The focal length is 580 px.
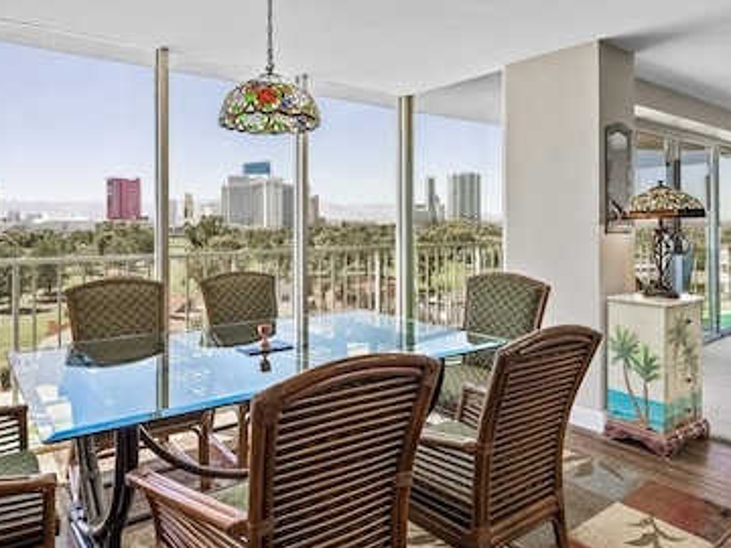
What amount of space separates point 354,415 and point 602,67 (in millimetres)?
3188

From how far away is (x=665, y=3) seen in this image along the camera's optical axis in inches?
120

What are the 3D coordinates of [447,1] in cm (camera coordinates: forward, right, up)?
(289, 41, 140)

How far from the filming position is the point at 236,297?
10.9ft

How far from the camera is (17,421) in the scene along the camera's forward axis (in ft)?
6.81

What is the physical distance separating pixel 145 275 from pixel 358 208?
1.83m

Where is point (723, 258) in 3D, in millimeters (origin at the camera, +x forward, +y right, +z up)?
(6985, 3954, 211)

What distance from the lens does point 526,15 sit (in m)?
3.13

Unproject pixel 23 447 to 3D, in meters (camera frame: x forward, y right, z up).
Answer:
(2.08, -1.28, -0.64)

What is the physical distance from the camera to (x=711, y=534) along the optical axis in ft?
8.70

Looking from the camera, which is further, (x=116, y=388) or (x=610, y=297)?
(x=610, y=297)

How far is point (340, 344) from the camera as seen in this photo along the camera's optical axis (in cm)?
282

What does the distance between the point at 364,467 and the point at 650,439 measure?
266cm

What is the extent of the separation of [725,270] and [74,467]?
23.0ft

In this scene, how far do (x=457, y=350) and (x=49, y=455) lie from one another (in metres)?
2.45

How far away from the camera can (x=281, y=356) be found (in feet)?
8.38

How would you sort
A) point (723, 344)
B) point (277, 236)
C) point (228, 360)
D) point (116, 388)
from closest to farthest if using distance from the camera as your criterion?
point (116, 388), point (228, 360), point (277, 236), point (723, 344)

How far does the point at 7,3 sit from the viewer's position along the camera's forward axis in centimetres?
262

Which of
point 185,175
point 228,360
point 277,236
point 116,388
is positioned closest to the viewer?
point 116,388

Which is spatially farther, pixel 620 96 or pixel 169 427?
pixel 620 96

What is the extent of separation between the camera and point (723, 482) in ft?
10.4

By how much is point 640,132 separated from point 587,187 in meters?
2.20

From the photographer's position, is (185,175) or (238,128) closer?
(238,128)
